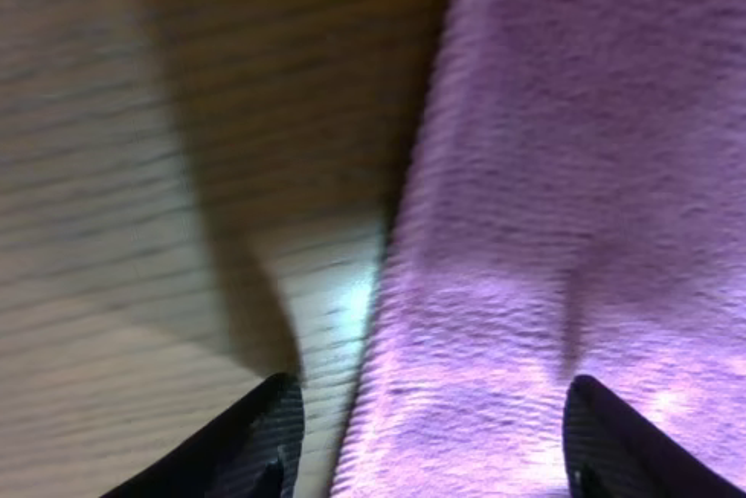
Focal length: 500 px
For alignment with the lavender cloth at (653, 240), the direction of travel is right.
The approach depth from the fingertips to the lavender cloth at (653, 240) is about 8 mm.
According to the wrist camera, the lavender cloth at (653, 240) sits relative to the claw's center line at 30 mm up.
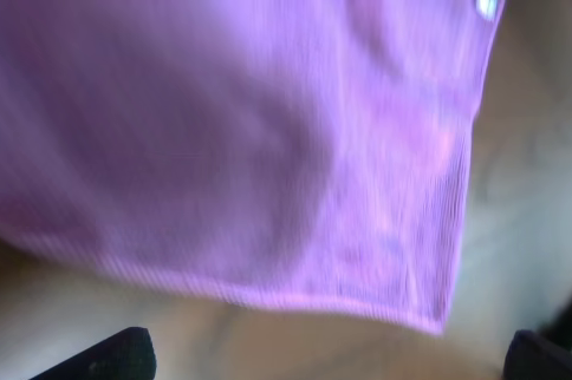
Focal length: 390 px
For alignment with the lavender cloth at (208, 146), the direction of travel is left.
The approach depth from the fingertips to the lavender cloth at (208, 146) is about 78 mm.
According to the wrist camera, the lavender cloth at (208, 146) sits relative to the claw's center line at 29 mm up.
